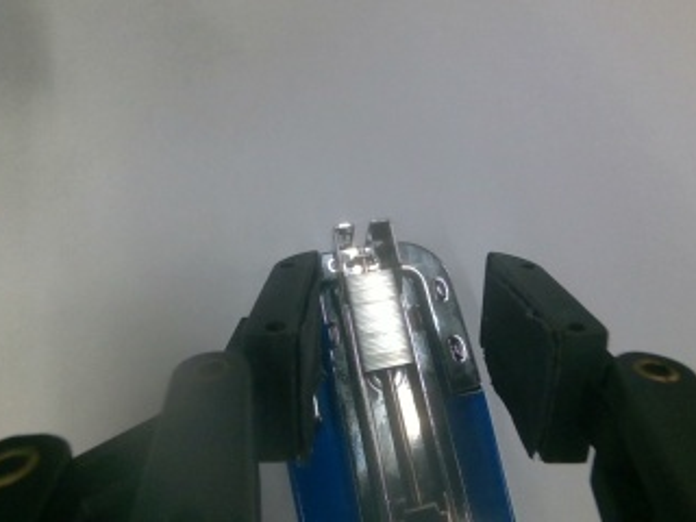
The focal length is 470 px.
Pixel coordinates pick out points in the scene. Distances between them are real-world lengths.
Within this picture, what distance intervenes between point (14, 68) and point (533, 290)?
20.6 cm

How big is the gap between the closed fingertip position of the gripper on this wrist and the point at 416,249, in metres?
0.031

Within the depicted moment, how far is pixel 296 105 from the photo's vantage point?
18.0 cm

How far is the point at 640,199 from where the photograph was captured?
0.551ft

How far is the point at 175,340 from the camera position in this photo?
0.144m

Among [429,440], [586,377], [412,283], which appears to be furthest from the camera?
[412,283]

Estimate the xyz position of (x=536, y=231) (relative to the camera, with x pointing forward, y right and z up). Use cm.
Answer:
(16.2, 6.5, 1.0)

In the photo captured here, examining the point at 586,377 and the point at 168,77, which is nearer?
the point at 586,377

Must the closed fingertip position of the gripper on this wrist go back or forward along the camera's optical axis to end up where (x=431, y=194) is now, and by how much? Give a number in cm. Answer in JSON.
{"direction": "forward", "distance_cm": 5.4}

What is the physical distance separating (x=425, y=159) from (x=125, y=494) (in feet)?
0.464

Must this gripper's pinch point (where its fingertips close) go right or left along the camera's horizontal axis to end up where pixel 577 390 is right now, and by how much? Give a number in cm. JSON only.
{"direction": "right", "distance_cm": 2.4}

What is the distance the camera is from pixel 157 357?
0.465 feet

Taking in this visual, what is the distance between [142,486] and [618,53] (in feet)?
0.750

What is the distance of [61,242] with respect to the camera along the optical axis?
15.5 centimetres

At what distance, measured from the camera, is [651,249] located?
0.160 m

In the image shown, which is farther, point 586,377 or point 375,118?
point 375,118

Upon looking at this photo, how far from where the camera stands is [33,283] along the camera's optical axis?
0.150 metres

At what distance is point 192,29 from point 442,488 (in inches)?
7.52

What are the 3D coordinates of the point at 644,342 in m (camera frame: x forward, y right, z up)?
(0.147, 0.094, -0.026)

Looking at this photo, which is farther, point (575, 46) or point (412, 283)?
point (575, 46)

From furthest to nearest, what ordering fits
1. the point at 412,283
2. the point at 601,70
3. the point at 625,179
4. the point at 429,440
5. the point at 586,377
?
the point at 601,70 > the point at 625,179 > the point at 412,283 > the point at 429,440 > the point at 586,377

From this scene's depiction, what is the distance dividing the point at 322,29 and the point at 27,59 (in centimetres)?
11.6

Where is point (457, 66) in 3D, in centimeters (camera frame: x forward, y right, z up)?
(19.1, 4.5, 7.9)

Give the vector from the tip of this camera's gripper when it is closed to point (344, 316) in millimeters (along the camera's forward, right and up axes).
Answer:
(5, -12, -5)

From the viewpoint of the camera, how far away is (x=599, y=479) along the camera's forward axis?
0.068 metres

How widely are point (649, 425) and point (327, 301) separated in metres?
0.069

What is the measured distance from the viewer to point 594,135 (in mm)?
179
